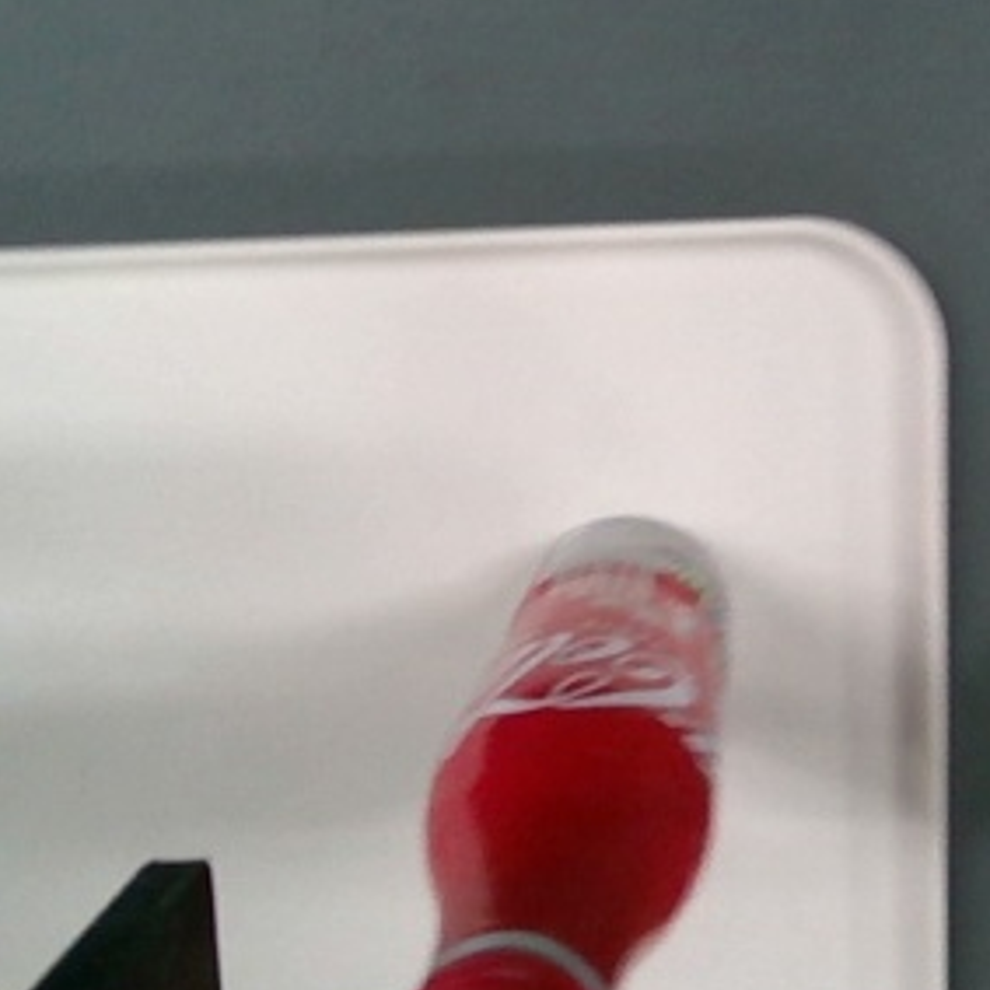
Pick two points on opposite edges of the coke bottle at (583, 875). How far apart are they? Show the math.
Real span ≈ 4.1 cm
Edge pixels: (430, 818), (678, 911)
Span in pixels = √((678 − 430)² + (911 − 818)²) = 265 px
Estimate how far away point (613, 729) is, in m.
0.22
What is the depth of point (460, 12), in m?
0.31
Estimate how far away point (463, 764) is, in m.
0.22
